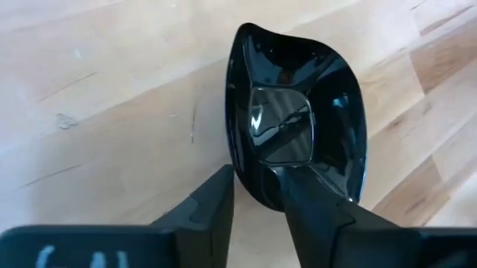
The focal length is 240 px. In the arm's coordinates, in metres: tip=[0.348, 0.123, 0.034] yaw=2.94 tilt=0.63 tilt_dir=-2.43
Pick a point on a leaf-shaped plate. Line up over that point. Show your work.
Leaf-shaped plate: pixel (299, 118)
Spot straight below the gripper: (262, 177)
Gap right in the picture: about 0.013 m
Gap up in the picture: about 0.026 m
Picture right, in the arm's axes = (cos(yaw), sin(yaw)) = (cos(2.94), sin(2.94)) = (-0.980, 0.200)
Picture up, in the arm's axes = (-sin(yaw), cos(yaw)) = (-0.200, -0.980)
Move = gap right * picture right + gap up * picture up = 0.013 * (-0.980, 0.200) + 0.026 * (-0.200, -0.980) = (-0.018, -0.023) m
New position = tip + move = (0.348, 0.123) + (-0.018, -0.023) = (0.330, 0.100) m
Length of the move = sqrt((-0.018)^2 + (-0.023)^2) = 0.029 m
Lined up before moving (within 0.02 m)? 0.029 >= 0.02, so no
